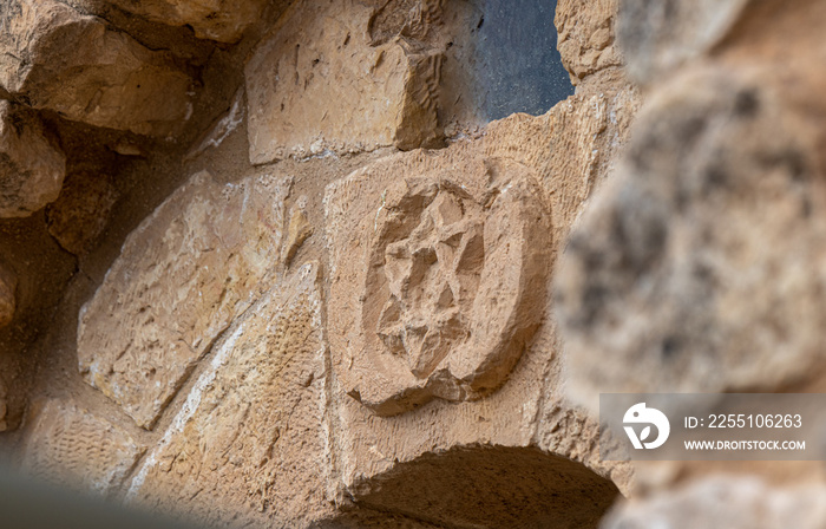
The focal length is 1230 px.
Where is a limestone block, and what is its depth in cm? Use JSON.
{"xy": [434, 276], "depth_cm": 149.4}
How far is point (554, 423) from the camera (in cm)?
133.9
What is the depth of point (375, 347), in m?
1.556
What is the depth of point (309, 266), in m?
1.733
